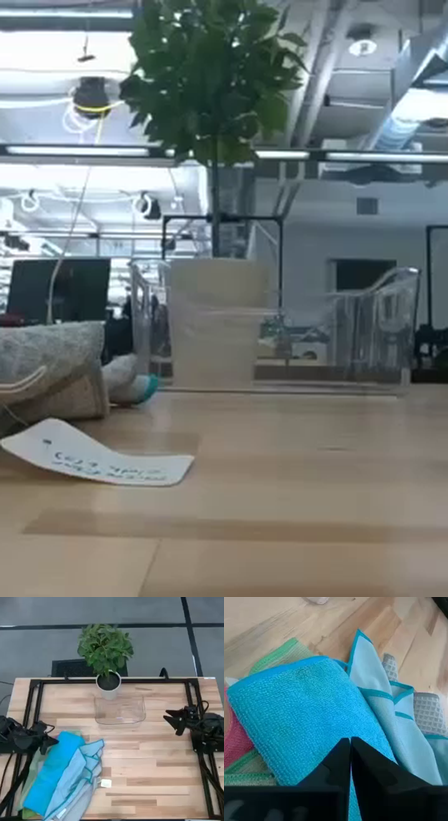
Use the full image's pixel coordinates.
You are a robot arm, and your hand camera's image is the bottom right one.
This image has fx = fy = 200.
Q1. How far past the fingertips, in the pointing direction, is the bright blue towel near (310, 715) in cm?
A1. 3.9 cm

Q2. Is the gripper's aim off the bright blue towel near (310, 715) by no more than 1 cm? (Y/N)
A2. N

